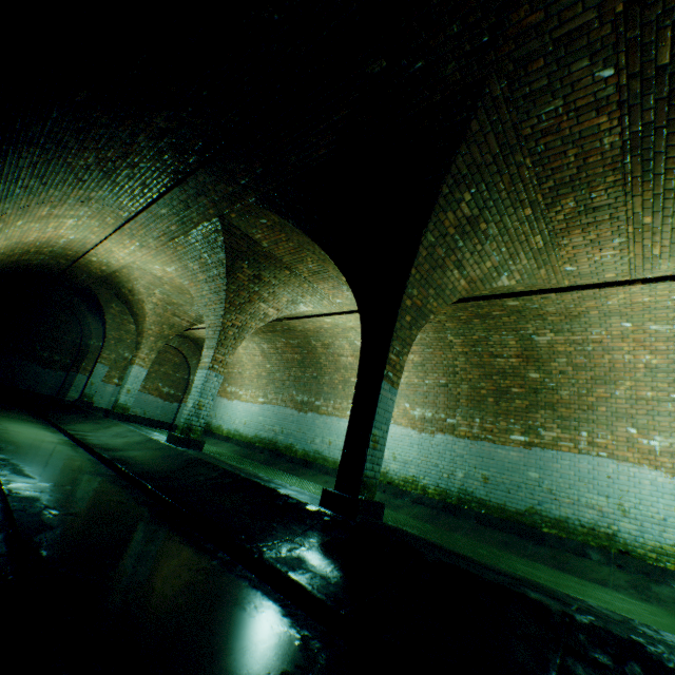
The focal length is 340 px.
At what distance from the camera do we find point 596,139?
354cm

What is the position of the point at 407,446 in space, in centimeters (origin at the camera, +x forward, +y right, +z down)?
(952, 198, 308)

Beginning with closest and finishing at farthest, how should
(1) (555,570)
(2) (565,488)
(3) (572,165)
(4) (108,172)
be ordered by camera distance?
(3) (572,165) < (4) (108,172) < (1) (555,570) < (2) (565,488)

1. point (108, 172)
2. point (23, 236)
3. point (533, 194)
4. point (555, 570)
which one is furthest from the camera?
point (23, 236)

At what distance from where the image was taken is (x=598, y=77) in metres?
3.03

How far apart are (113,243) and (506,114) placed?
29.5 feet

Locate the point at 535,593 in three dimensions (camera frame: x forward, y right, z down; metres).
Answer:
(2.93, 1.72, 2.22)

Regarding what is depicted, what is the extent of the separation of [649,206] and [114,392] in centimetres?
1844

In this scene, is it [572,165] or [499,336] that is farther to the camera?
[499,336]

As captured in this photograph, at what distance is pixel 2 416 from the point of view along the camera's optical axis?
8.91 metres

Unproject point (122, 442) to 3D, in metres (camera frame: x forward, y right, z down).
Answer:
(7.91, -5.03, 2.46)

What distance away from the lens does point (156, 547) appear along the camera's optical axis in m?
3.11

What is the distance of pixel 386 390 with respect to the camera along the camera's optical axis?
488 centimetres

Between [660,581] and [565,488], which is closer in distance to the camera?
[660,581]

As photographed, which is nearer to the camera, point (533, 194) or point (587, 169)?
point (587, 169)

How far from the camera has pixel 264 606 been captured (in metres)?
2.54

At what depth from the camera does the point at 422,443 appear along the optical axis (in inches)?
365

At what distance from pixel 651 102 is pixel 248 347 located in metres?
13.8

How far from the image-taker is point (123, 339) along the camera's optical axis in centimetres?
1496

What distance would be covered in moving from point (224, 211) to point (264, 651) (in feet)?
19.9

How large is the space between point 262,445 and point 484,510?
849 centimetres

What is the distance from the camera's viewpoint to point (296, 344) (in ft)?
41.5

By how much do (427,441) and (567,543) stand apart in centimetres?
353
